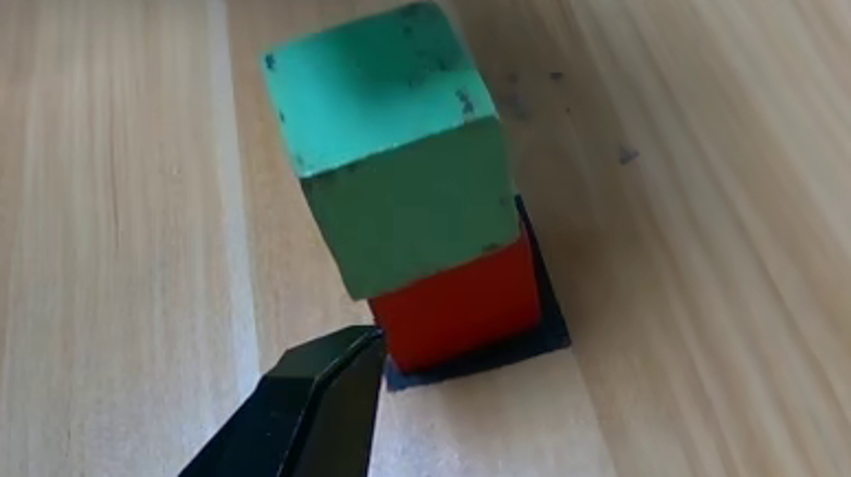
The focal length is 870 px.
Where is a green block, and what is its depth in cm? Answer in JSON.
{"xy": [390, 126], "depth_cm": 15.8}
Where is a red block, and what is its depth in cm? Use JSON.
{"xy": [473, 306], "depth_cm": 20.5}
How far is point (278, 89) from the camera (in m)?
0.166
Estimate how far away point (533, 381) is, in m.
0.215
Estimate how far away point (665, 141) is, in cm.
25.8
